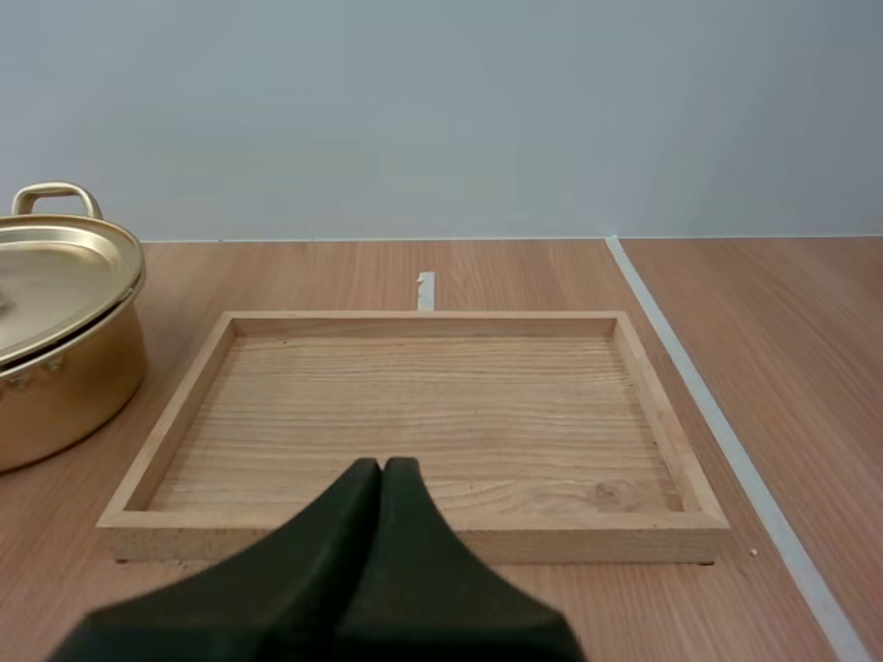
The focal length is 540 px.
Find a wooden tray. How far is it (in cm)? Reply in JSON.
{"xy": [541, 428], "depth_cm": 28.1}
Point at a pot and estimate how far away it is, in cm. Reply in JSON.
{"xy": [72, 269], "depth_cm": 29.0}
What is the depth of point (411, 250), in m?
0.462
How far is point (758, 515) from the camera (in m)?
0.247
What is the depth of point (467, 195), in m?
0.452
